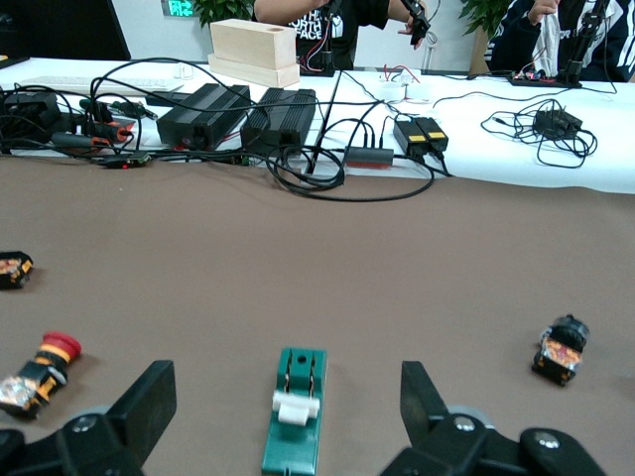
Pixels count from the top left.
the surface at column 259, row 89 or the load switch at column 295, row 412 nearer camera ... The load switch at column 295, row 412
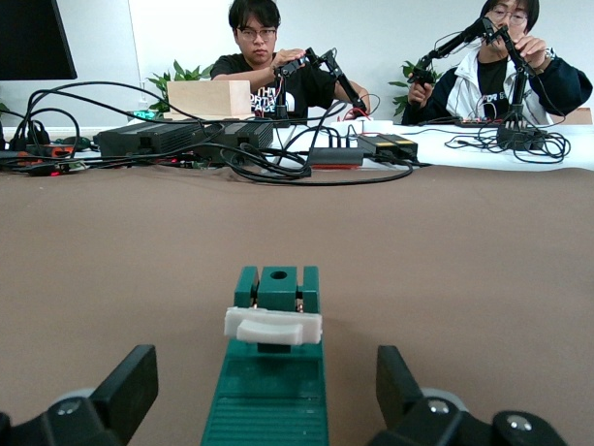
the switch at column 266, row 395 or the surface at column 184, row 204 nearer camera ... The switch at column 266, row 395
